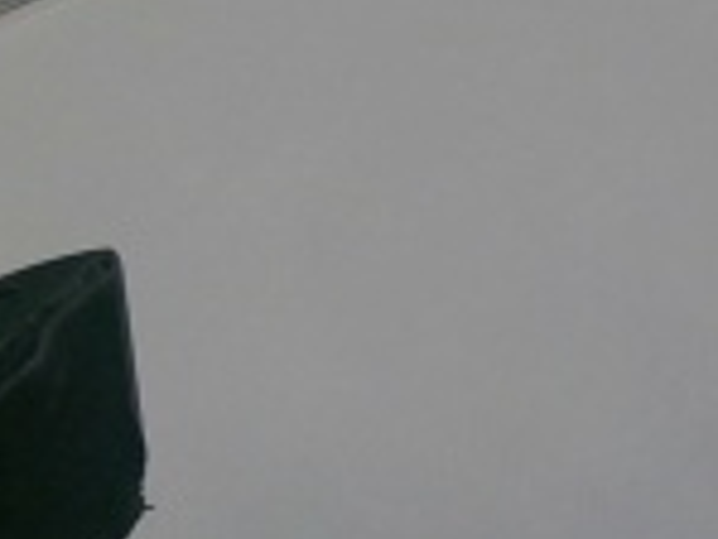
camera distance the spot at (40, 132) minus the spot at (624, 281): 7 cm
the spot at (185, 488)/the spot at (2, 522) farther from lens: the spot at (185, 488)
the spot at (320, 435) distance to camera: 21 cm
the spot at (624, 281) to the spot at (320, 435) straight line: 7 cm
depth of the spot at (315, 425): 21 cm
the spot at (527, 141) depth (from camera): 27 cm
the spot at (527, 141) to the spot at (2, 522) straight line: 21 cm
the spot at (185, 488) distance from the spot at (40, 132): 13 cm
